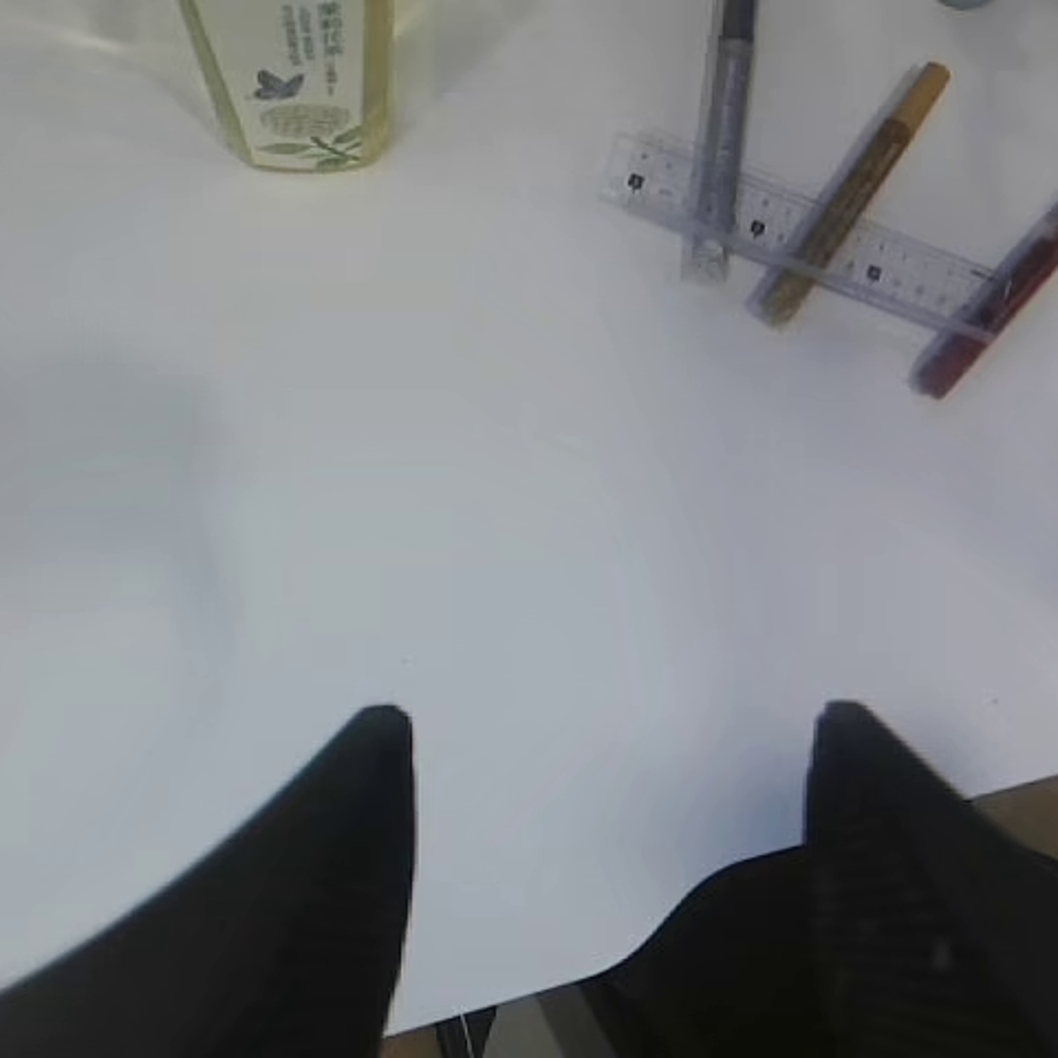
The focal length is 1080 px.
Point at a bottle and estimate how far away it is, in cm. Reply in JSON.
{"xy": [296, 78], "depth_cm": 32.6}
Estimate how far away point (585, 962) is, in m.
0.394
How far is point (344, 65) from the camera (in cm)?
32.4
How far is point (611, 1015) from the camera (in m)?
0.800
